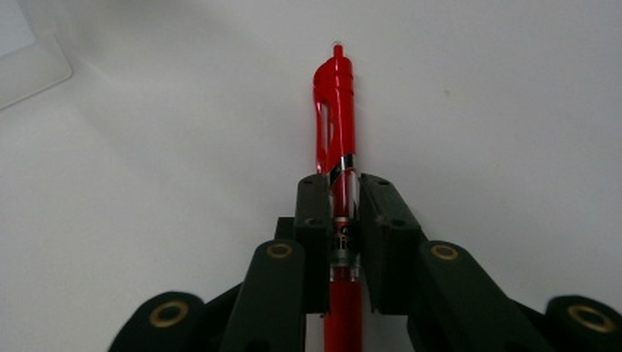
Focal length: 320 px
[request] I'd like to know which is nearer the camera: the point at (57,56) or the pen near (335,110).
[reply] pen near (335,110)
[request] how far away is the point at (116,148) from the camera in this shot
I need it in mm.
[reply] 125
[request] How far back from the lens is the point at (439,96) (mm)?
[reply] 133
[request] What's the camera depth reading for the point at (580,173) (mm)?
[reply] 119
[request] Determine whether the point at (445,307) is positioned at a distance of less than 20 mm from the camera.
[reply] no
